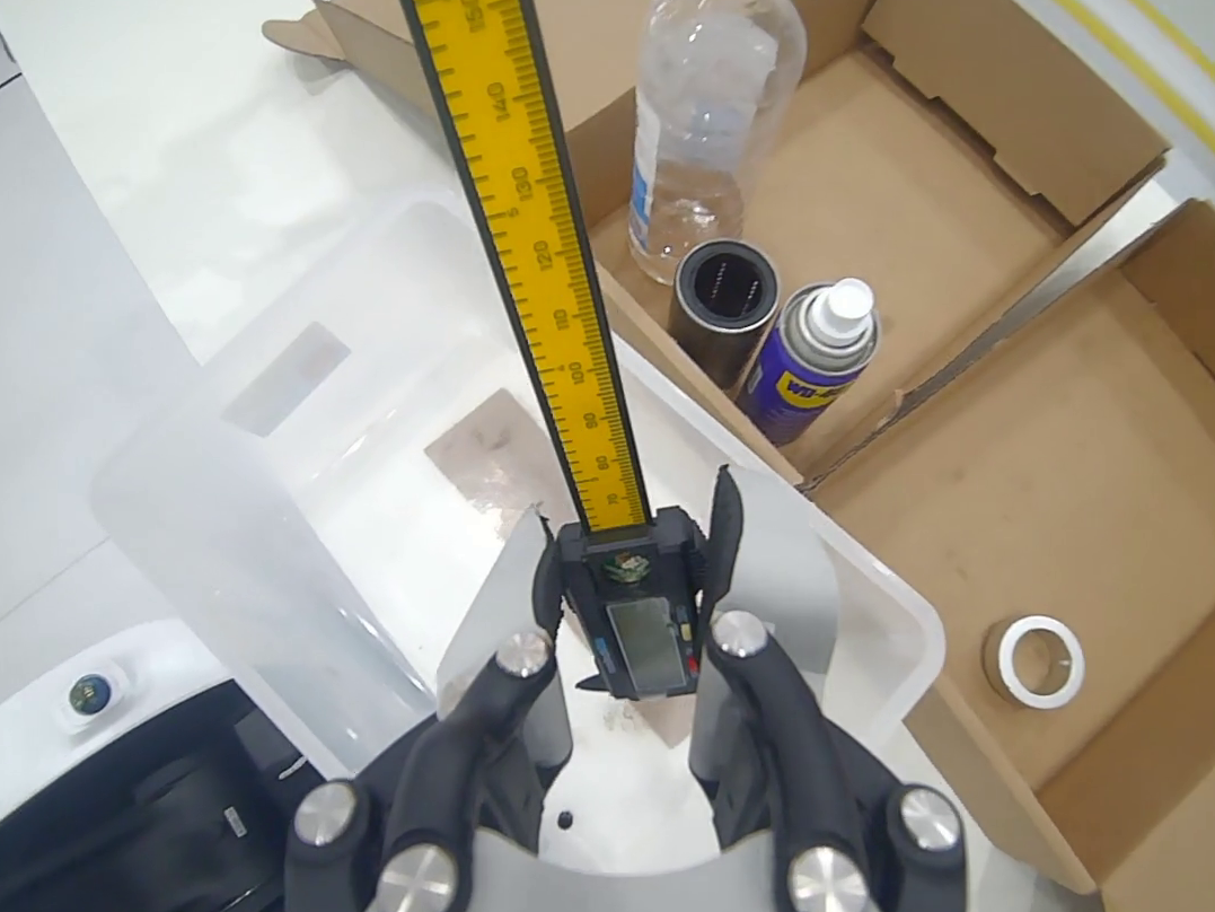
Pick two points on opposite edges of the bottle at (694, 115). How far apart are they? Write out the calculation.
Real size ≈ 6.0 cm
Endpoints: (636, 109), (779, 125)
Size in the image = sqrt((779 - 636)^2 + (125 - 109)^2) = 144 px
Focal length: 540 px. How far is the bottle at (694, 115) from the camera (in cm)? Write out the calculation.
Distance = focal length * real size / size in the image = 540 * 6.0 / 144 = 22.5 cm
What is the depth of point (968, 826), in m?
0.276
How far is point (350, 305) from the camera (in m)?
0.237
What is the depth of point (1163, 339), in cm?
33.1
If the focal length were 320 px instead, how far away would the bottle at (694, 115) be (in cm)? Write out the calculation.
Distance = focal length * real size / size in the image = 320 * 6.0 / 144 = 13.3 cm
